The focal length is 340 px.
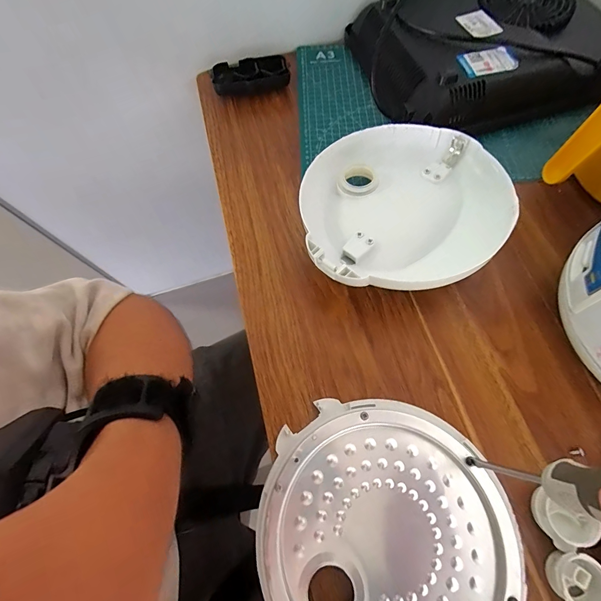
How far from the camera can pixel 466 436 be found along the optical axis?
0.29m

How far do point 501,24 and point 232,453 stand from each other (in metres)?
0.69

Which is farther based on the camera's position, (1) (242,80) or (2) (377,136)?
(1) (242,80)

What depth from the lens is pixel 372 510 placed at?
263 millimetres

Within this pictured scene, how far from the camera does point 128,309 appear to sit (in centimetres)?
24.9

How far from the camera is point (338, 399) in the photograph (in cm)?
31.0

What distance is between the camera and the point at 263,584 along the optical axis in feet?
0.80

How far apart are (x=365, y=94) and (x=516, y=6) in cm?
23.5

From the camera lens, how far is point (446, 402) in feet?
1.00

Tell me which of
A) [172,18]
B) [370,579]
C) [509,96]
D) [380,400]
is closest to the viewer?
[370,579]

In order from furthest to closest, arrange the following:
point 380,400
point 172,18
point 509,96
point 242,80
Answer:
1. point 242,80
2. point 509,96
3. point 172,18
4. point 380,400

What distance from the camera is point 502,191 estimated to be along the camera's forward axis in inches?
13.00

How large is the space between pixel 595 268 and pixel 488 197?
0.11 m

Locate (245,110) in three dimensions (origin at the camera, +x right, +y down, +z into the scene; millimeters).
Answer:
(-78, -272, 482)

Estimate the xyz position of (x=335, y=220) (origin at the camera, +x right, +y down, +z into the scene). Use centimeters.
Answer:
(3.7, -8.5, 35.9)

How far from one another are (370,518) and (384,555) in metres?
0.03

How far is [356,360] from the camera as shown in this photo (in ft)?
1.07

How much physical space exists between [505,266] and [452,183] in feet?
0.35

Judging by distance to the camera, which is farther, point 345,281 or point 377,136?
point 377,136

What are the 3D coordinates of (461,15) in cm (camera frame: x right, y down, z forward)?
(21.9, -38.9, 45.9)

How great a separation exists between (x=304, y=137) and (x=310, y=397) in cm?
33.6

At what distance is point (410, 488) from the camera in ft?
0.88
